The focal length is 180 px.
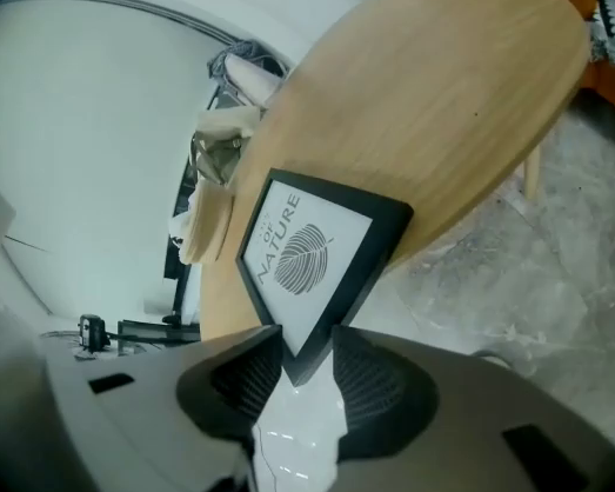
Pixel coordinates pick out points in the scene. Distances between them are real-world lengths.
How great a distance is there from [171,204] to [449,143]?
1.274m

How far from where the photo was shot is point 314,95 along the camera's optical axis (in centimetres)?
21.4

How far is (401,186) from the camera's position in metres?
0.101

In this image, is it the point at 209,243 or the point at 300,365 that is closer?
the point at 300,365

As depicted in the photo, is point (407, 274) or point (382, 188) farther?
point (407, 274)

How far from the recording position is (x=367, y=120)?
0.431ft

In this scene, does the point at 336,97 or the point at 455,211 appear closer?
the point at 455,211

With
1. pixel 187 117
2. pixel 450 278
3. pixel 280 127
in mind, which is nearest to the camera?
pixel 280 127

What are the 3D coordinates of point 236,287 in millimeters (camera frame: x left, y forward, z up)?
(118, 282, -70)

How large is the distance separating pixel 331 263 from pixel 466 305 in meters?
0.464

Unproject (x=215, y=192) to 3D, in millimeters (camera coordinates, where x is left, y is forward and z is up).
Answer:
(213, 375, 124)

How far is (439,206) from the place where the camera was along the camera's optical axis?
8.2cm

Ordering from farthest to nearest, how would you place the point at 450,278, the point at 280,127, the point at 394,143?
1. the point at 450,278
2. the point at 280,127
3. the point at 394,143

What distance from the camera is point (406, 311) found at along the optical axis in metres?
0.460

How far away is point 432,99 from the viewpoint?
0.087 metres

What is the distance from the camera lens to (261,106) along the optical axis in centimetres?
58.8

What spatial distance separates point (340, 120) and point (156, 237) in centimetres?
139.0

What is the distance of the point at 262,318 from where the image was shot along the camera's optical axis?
0.172 m

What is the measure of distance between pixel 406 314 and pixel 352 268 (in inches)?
18.65

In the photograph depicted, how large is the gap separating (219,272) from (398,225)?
0.401 m

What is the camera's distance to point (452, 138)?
7.7cm

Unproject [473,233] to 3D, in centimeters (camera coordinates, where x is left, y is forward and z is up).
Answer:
(-43.1, 35.9, 3.1)

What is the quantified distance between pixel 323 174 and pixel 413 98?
0.333ft
